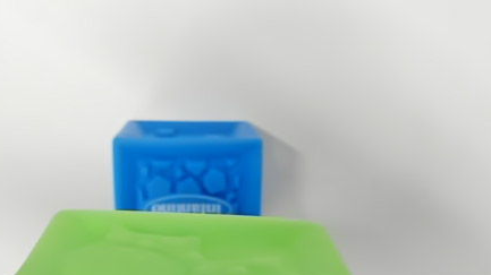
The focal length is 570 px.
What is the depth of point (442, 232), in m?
0.264
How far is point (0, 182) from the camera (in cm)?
26.1
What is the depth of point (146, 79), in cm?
24.7
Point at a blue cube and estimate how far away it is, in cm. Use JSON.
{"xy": [196, 166], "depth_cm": 20.7}
